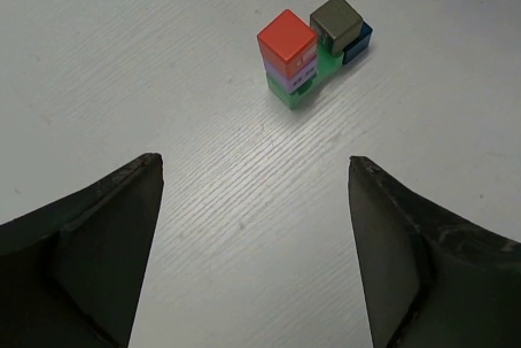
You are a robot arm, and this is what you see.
### The red cube at (287, 38) — how far ahead of the fingertips along the approach axis?
Around 147 mm to go.

### Within 50 mm, is the end effector aimed at the grey-brown cube at (336, 18)? Yes or no?
no

### Robot, is the blue cube at (358, 41) under 100 mm from your finger tips? Yes or no?
no

### How far apart sideways are the gripper tips and the red cube at (287, 38), and in what direction?
16 mm to the right, more or less.

